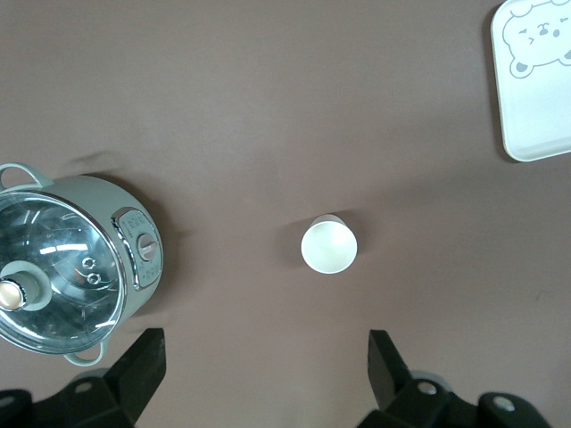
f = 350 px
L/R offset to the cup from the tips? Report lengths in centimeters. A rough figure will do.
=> 6 centimetres to the right
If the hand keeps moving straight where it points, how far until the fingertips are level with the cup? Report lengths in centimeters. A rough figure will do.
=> 32 centimetres
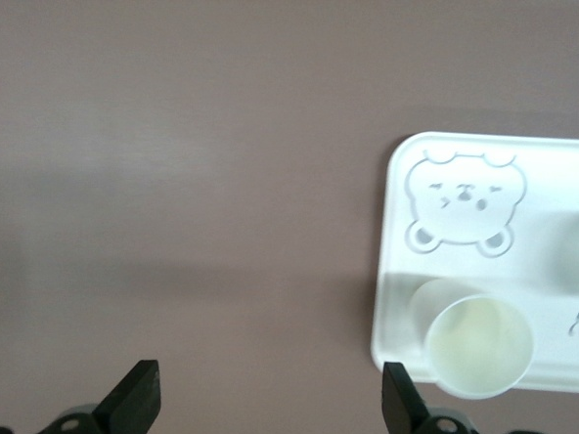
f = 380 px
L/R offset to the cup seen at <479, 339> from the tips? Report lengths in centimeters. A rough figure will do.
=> 18 centimetres to the right
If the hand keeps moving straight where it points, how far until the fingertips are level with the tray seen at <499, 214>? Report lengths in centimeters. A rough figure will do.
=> 17 centimetres
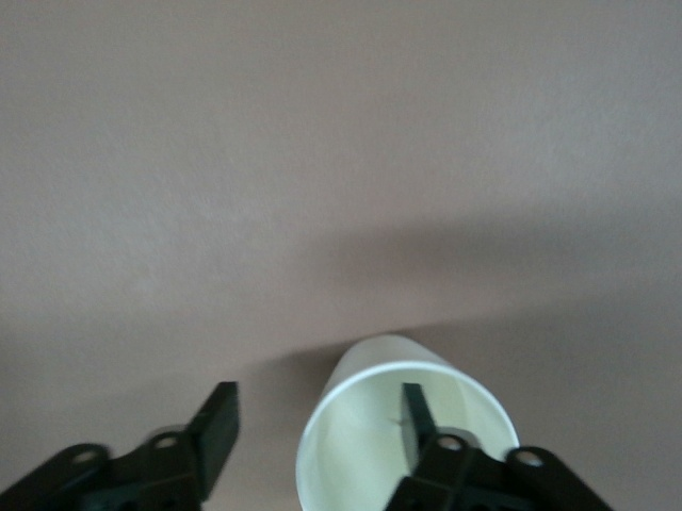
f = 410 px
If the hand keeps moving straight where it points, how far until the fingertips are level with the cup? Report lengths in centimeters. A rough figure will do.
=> 3 centimetres
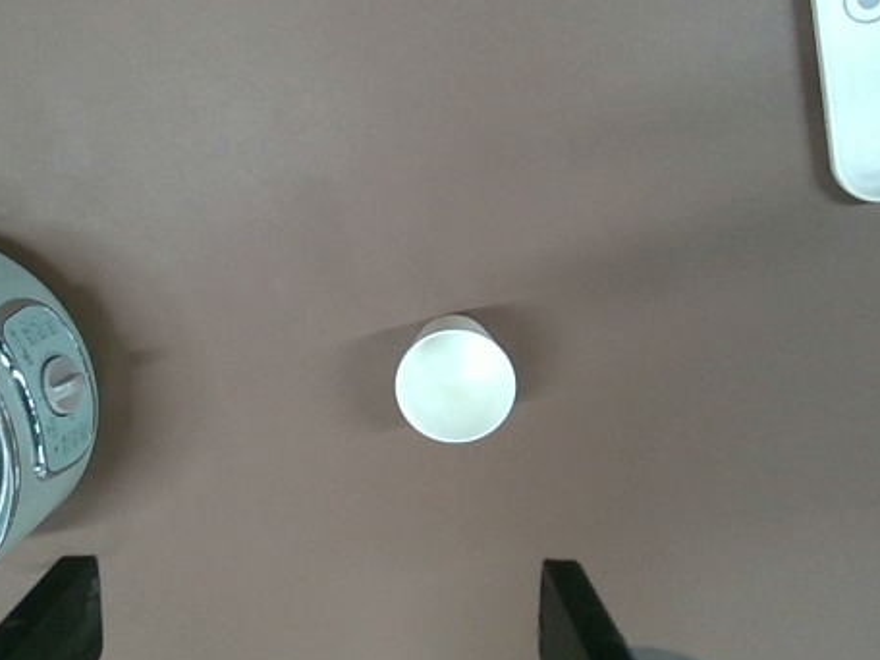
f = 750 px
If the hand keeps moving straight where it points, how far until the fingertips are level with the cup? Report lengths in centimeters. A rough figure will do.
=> 32 centimetres
